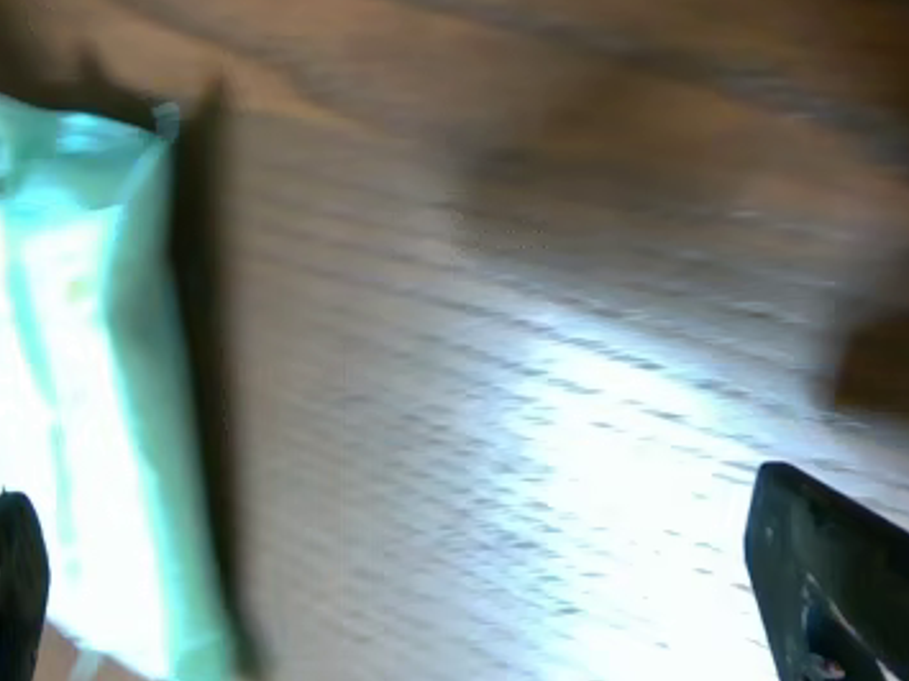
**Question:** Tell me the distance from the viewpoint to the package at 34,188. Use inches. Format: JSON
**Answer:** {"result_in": 6.1}

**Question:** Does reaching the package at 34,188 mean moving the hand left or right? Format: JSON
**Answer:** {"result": "left"}

